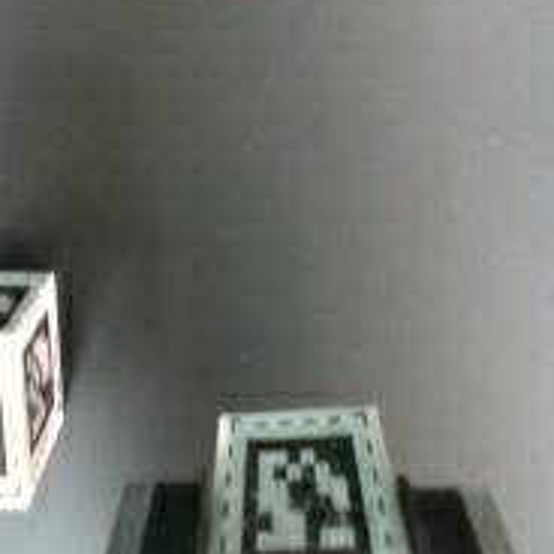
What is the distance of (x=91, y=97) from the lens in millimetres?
146

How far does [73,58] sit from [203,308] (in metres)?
0.060

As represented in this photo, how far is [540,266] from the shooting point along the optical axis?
0.560ft

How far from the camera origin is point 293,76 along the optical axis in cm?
15.1

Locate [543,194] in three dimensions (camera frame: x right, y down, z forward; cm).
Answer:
(9.2, -1.6, 16.6)

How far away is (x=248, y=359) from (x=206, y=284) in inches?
0.85

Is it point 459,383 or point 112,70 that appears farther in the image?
point 459,383

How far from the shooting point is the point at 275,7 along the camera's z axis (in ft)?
0.480

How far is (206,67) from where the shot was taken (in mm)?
148

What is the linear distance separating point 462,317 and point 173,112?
108 millimetres

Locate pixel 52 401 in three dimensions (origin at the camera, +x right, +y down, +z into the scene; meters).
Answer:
(-0.074, 0.023, 0.156)

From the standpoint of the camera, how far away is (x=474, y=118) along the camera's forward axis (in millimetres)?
159

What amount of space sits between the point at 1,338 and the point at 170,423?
58 millimetres

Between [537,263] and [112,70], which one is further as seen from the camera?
[537,263]

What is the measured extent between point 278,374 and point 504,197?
0.085 metres

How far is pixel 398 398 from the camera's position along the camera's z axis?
17.6 centimetres

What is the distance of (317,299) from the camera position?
0.543 ft

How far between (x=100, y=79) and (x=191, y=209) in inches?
1.39

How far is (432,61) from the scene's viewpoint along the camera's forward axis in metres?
0.154

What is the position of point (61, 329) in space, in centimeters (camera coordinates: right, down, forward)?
(-7.2, 1.0, 15.9)

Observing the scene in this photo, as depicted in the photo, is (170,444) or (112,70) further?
(170,444)
